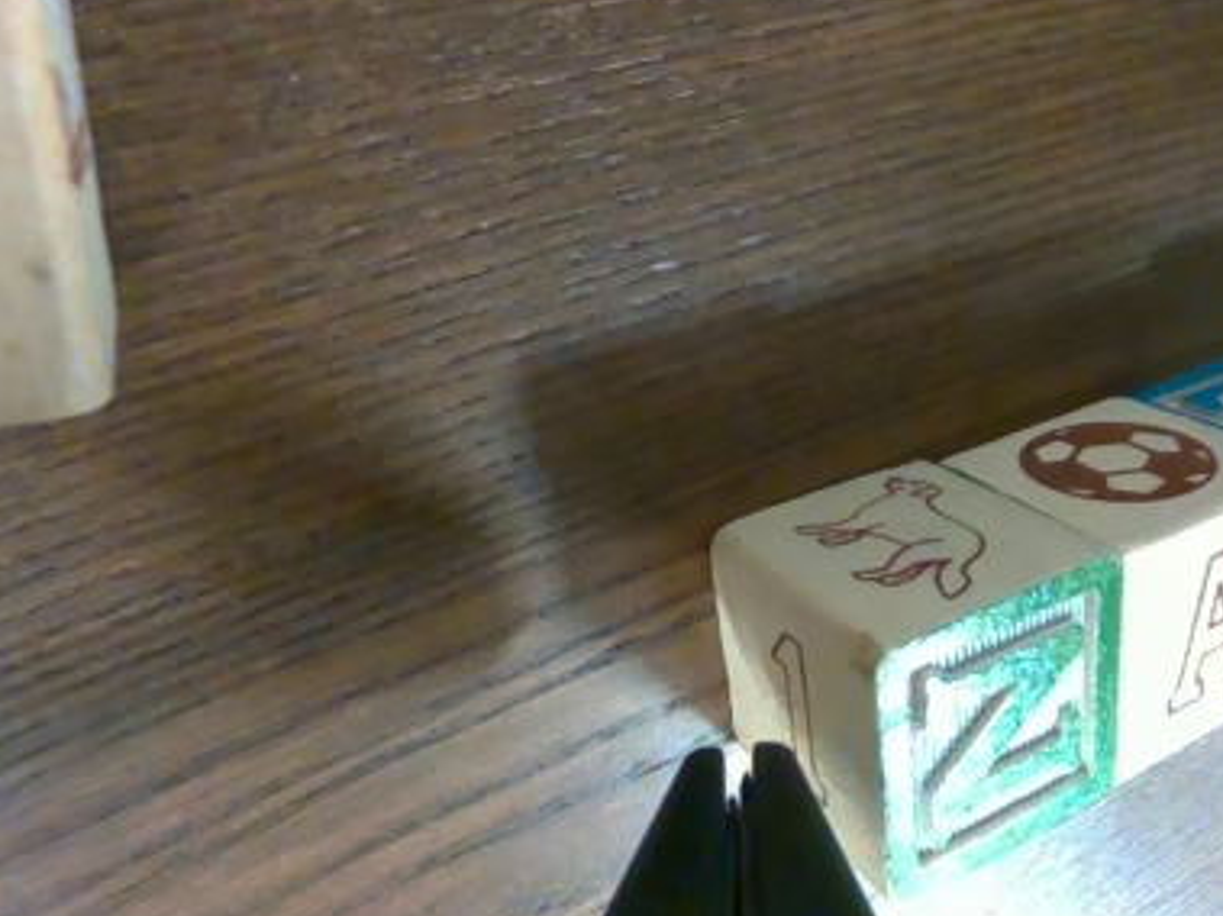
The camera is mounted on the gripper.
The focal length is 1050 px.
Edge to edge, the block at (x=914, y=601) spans 0.044m.
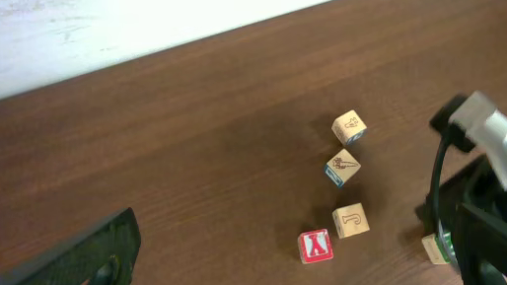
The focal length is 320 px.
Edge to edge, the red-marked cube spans 0.033m.
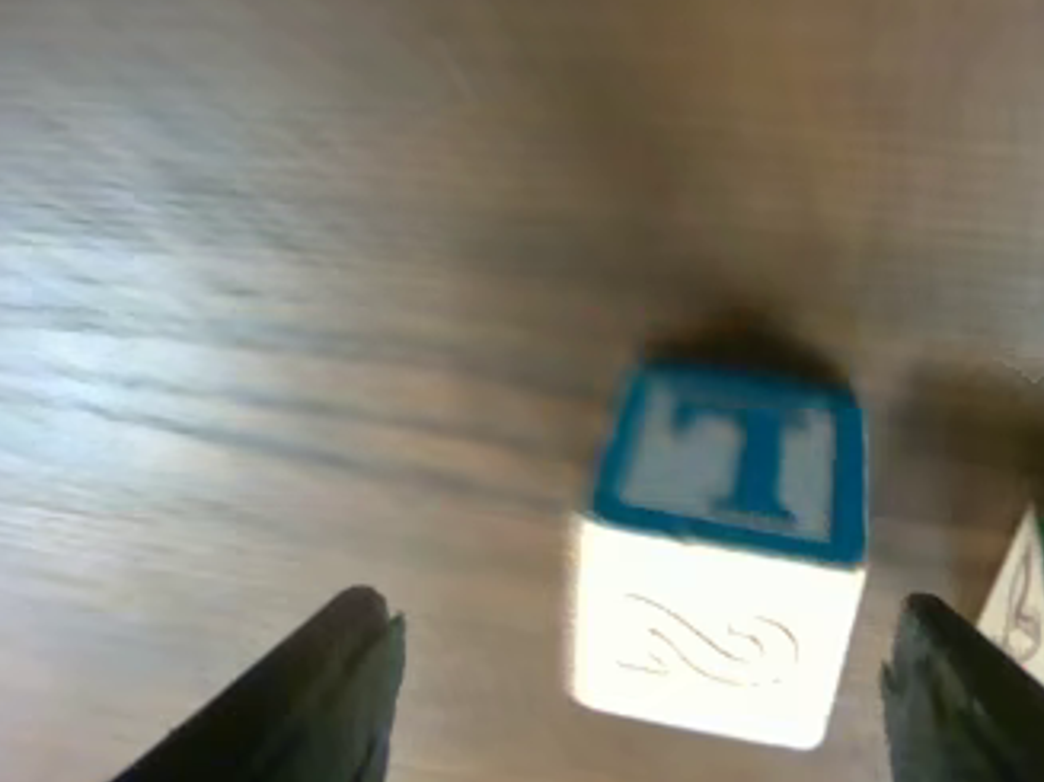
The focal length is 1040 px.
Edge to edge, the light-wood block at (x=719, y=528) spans 0.030m.
